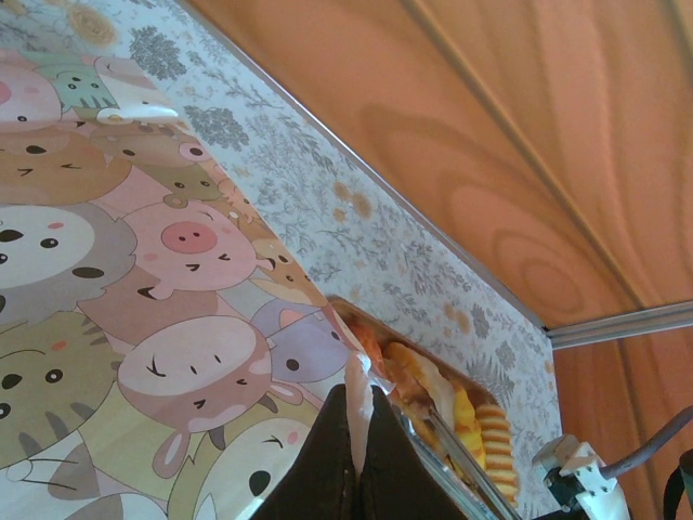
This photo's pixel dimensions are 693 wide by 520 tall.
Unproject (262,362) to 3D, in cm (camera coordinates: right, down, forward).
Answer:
(-4.0, 4.8, 19.8)

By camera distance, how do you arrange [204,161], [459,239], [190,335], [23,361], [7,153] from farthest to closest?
1. [459,239]
2. [204,161]
3. [7,153]
4. [190,335]
5. [23,361]

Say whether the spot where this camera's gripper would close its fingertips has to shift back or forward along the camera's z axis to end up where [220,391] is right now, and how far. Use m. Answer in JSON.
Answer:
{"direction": "forward", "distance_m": 0.085}

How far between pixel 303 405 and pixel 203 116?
13.95 inches

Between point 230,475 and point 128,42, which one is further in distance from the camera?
point 128,42

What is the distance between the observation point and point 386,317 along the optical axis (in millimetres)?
549

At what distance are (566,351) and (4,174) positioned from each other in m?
1.030

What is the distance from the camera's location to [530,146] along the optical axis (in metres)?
0.602

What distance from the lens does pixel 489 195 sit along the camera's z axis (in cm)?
68.8

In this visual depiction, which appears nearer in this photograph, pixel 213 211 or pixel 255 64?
pixel 213 211

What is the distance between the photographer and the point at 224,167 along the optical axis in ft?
1.442

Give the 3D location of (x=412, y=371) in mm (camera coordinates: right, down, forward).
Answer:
(73, 126, 475)

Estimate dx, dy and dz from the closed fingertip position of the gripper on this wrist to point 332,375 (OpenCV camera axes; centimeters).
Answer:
(-0.9, 2.4, 11.0)

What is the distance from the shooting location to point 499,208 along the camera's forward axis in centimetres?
70.8

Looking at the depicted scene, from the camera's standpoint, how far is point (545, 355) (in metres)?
0.880

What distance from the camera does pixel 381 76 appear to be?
0.548m

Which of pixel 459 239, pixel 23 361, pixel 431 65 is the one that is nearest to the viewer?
pixel 23 361

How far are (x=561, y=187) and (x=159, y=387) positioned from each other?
0.652 m

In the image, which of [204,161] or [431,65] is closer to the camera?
[204,161]

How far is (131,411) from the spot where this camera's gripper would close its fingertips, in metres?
0.112

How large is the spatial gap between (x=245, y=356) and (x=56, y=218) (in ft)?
0.381

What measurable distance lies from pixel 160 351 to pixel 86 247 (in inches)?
2.64

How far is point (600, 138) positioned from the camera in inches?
22.55

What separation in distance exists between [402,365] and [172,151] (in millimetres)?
334

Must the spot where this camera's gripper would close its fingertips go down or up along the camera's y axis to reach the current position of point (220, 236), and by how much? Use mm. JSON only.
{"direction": "up", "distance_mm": 46}

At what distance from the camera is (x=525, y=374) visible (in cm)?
78.5

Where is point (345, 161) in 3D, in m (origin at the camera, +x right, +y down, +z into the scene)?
(-0.002, -0.137, 0.597)
